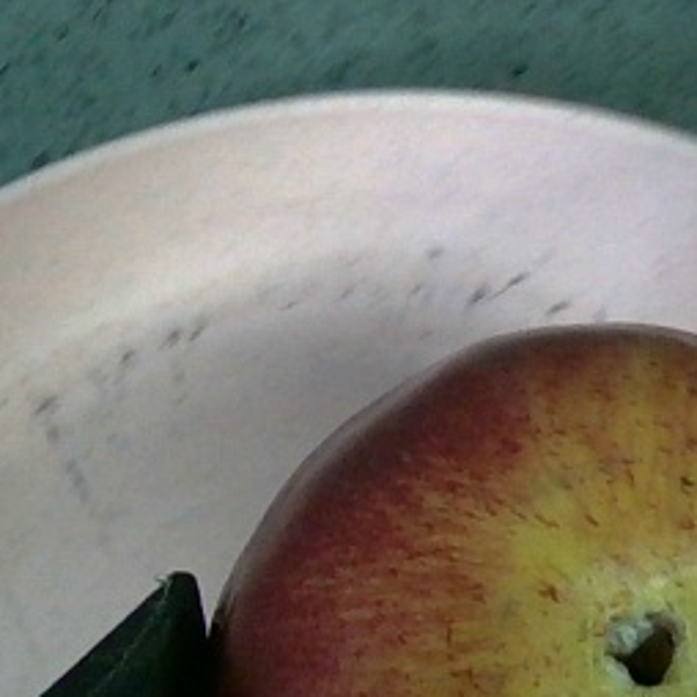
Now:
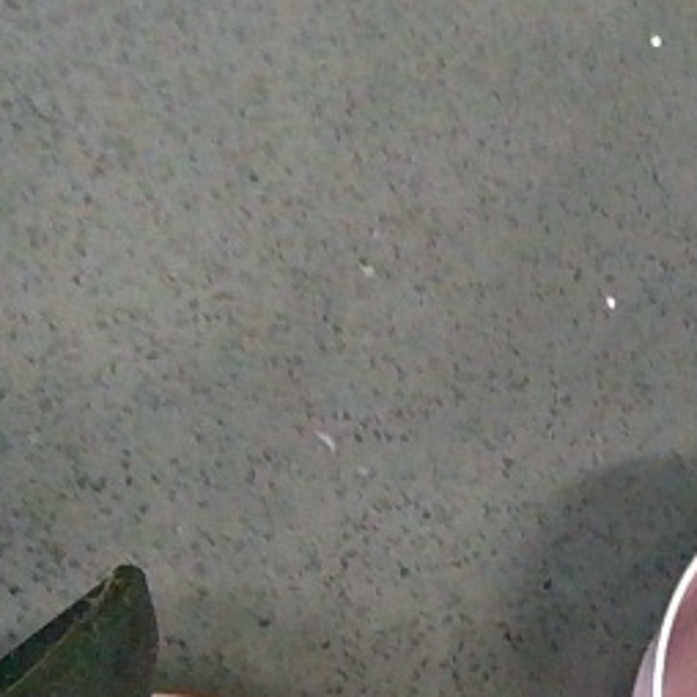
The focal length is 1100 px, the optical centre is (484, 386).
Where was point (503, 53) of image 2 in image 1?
out of view
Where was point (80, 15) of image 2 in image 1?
out of view
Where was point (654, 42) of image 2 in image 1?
out of view
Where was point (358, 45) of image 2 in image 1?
out of view
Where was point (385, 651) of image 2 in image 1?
[691, 89]
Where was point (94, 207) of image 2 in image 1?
out of view
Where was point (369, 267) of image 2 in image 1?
out of view
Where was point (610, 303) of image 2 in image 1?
out of view
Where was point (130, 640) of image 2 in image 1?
on the gripper
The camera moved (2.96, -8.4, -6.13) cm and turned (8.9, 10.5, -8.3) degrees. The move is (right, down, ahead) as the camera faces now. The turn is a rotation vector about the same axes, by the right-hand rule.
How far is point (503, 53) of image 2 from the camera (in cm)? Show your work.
In image 1: out of view, so can't triangulate
Depth by eye ≈ 38.9 cm
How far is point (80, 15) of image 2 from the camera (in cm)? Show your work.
In image 1: out of view, so can't triangulate
Depth by eye ≈ 34.9 cm
